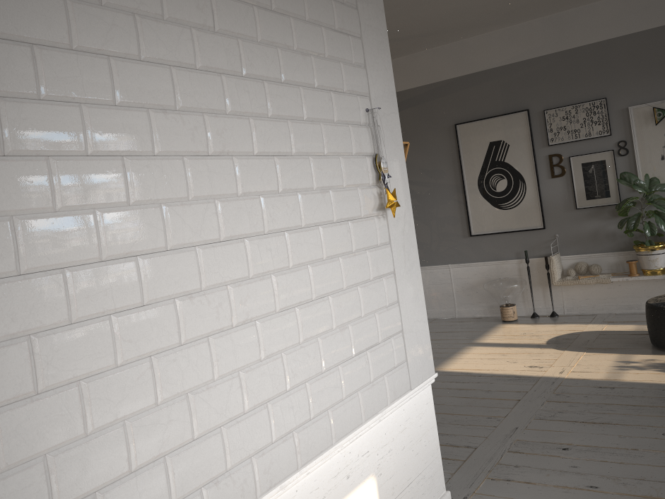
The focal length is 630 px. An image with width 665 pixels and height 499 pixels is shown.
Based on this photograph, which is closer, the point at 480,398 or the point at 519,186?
the point at 480,398

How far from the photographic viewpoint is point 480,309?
270 inches

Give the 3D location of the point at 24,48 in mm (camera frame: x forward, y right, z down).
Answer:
(1291, -643, -419)

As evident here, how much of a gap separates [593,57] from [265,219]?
515 cm

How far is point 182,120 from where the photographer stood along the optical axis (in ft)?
5.39

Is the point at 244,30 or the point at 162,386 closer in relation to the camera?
the point at 162,386

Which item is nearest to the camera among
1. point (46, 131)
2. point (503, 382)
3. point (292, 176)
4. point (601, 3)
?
point (46, 131)

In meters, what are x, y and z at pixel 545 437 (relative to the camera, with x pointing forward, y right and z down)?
(3.40, 1.14, 1.01)

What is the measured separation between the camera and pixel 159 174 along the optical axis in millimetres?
1562

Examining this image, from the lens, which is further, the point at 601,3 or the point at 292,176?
the point at 601,3

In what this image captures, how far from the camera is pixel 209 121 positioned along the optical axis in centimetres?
172

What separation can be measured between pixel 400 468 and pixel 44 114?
185 centimetres

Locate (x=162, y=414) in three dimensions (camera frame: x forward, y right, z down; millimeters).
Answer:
(1520, -405, 391)

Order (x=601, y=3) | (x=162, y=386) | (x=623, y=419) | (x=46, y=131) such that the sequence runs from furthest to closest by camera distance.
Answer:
(x=601, y=3) → (x=623, y=419) → (x=162, y=386) → (x=46, y=131)

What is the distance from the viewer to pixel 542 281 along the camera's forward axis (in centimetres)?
646

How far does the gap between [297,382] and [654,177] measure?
4.84 m

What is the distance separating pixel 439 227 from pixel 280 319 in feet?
17.4

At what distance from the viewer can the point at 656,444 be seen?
312 cm

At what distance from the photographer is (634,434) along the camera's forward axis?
327 centimetres

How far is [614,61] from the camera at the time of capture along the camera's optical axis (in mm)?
5802

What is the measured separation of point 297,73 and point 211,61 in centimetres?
41

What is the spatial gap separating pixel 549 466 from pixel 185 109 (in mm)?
2455

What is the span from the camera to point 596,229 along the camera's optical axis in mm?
6101
